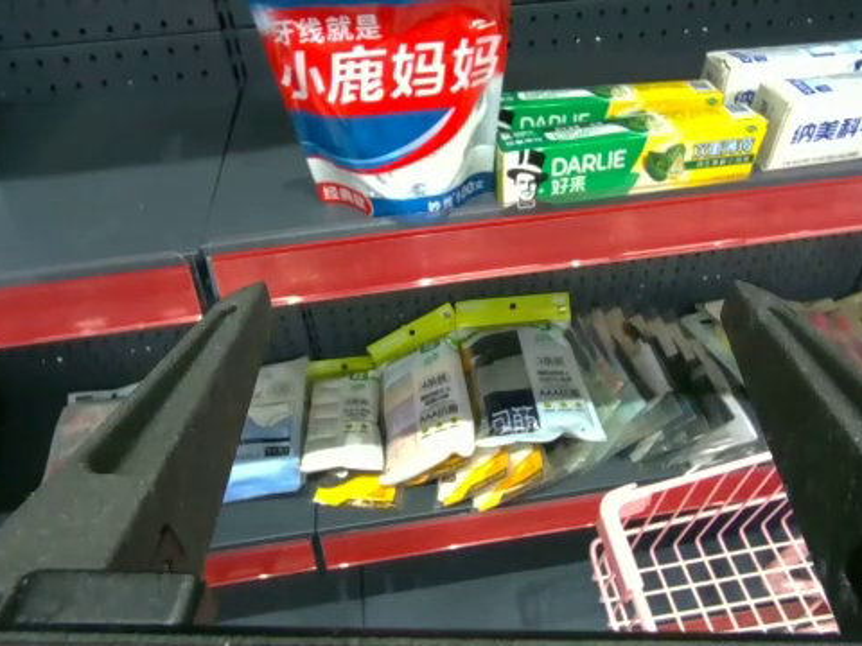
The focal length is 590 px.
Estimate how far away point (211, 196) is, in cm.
45.0
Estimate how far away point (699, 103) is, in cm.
42.8
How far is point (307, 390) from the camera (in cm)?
81.5
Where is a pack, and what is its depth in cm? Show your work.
Position in the image: (388, 69)
Endpoints: (288, 107), (498, 107)
Size in the image = 498 - 288 = 210 px
True size ≈ 13.2 cm
Depth = focal length · true size / size in the image = 590 · 13.2 / 210 = 37.1 cm
